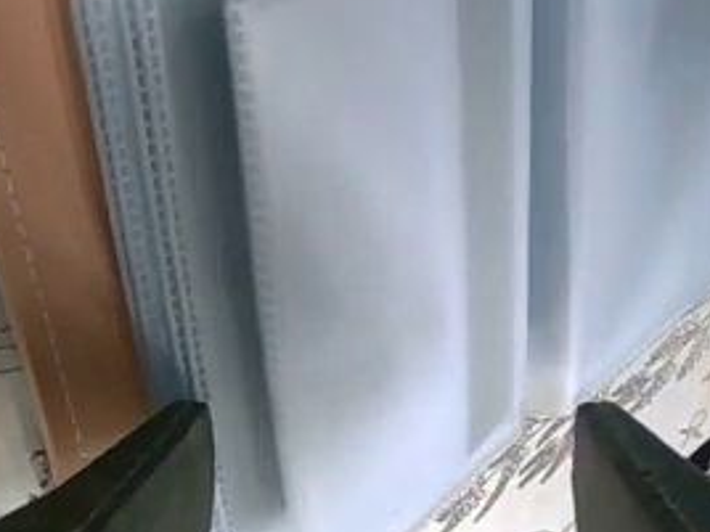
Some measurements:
<question>What's the z-distance of the spot at (59,363) from the camera?
1: 14.2 cm
2: 7.5 cm
3: 4.0 cm
4: 2.1 cm</question>
<answer>1</answer>
<question>What's the z-distance of the spot at (525,366) from the camera?
1: 32.0 cm
2: 51.8 cm
3: 84.0 cm
4: 19.7 cm</question>
<answer>4</answer>
<question>What's the z-distance of the spot at (141,377) from the camera?
1: 24.0 cm
2: 14.9 cm</question>
<answer>2</answer>
<question>What's the z-distance of the spot at (340,244) from the camera?
1: 7.4 cm
2: 15.0 cm
3: 3.6 cm
4: 1.8 cm</question>
<answer>2</answer>
<question>What's the z-distance of the spot at (541,398) from the camera?
1: 20.6 cm
2: 10.3 cm</question>
<answer>1</answer>
<question>What's the z-distance of the spot at (565,528) from the camera?
1: 16.7 cm
2: 11.2 cm
3: 24.8 cm</question>
<answer>3</answer>
<question>So how far away from us is the spot at (414,170) in this picture?
1: 15.4 cm
2: 7.7 cm</question>
<answer>1</answer>
<question>Give me the direct distance from the spot at (414,170) to the spot at (141,377).
1: 2.4 cm
2: 8.7 cm
3: 4.5 cm</question>
<answer>3</answer>
